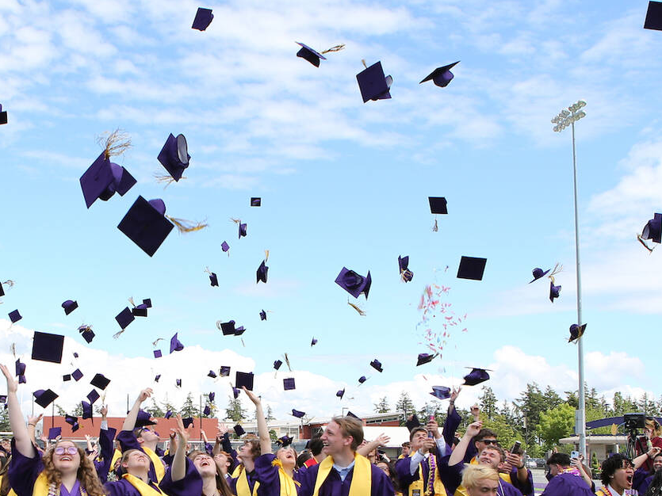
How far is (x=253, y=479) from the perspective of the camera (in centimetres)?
836

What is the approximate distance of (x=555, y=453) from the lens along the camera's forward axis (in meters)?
8.16

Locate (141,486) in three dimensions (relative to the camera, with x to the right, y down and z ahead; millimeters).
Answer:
(-1237, 1561, 5938)

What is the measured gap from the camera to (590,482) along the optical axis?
8901mm

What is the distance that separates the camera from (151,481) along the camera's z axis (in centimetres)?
681

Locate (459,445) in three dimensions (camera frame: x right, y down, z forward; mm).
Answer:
(829, 1310, 6261)

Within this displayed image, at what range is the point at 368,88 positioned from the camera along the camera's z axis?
9.48 m

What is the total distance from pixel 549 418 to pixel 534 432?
1167 centimetres

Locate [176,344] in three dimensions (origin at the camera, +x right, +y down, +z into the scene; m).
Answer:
(-2.44, 1.52, 14.58)

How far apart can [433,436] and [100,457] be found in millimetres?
4619

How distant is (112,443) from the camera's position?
9828mm

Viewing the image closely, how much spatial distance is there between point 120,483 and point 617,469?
4158 millimetres

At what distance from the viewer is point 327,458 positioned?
19.5 ft

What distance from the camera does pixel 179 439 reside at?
5666 mm

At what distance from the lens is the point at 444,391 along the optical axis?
12.1 metres

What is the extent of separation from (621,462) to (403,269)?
4614 millimetres
